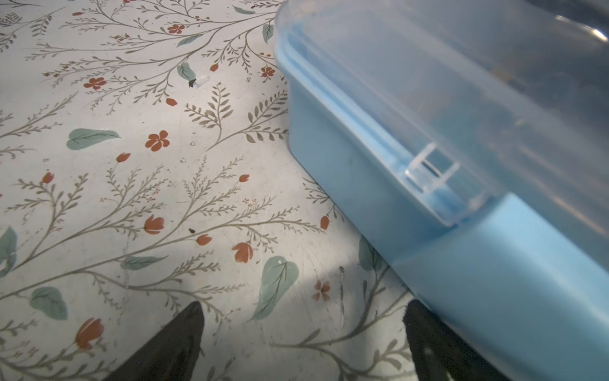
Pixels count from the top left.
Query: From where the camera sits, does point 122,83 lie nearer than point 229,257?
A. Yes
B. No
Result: B
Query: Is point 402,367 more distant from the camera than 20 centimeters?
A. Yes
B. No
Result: B
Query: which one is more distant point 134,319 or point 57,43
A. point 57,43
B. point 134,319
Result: A
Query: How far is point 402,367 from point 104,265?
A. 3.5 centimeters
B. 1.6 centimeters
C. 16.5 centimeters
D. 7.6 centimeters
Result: C
